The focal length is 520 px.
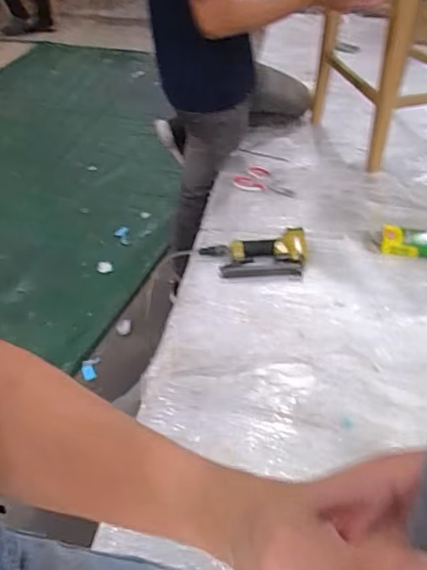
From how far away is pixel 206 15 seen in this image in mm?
1129

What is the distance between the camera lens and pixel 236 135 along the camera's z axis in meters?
1.418

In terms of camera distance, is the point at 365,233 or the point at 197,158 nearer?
the point at 365,233

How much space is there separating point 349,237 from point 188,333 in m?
0.497

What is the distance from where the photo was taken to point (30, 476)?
11.63 inches

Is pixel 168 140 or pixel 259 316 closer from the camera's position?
pixel 259 316

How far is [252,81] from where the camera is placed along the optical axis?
168.7 cm

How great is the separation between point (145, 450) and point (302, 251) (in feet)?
3.079

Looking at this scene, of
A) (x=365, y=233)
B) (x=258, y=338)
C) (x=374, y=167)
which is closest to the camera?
(x=258, y=338)

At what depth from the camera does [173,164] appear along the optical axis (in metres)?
2.809

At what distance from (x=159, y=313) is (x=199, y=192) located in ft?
1.836

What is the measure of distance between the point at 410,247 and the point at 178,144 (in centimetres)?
92.1

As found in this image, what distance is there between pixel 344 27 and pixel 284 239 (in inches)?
64.83

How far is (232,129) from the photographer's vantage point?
140.6cm

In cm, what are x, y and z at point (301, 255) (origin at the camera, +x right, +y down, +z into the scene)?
(19.8, -6.7, 116.2)

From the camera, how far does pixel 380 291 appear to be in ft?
3.555

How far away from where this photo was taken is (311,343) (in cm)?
99.4

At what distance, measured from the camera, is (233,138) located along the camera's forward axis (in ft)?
4.656

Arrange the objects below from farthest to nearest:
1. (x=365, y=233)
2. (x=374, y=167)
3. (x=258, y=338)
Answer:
(x=374, y=167)
(x=365, y=233)
(x=258, y=338)

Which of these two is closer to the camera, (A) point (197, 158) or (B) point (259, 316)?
(B) point (259, 316)

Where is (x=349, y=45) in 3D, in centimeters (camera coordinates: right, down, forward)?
(62.5, -110.5, 230.8)

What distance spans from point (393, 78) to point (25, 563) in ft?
3.915

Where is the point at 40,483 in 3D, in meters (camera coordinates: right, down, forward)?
(-0.092, 0.105, 0.294)
